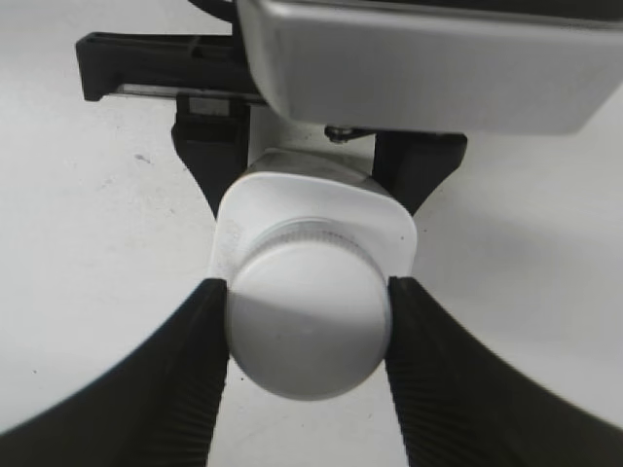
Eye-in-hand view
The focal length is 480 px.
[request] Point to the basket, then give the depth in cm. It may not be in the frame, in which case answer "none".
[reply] none
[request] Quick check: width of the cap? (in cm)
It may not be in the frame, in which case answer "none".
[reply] 3.8 centimeters
